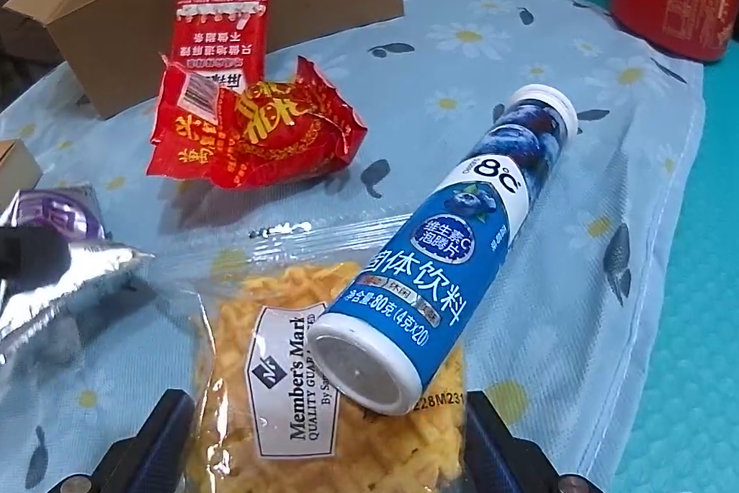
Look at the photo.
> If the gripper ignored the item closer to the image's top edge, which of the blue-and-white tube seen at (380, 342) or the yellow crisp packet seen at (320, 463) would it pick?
the yellow crisp packet
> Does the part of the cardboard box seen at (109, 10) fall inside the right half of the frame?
no
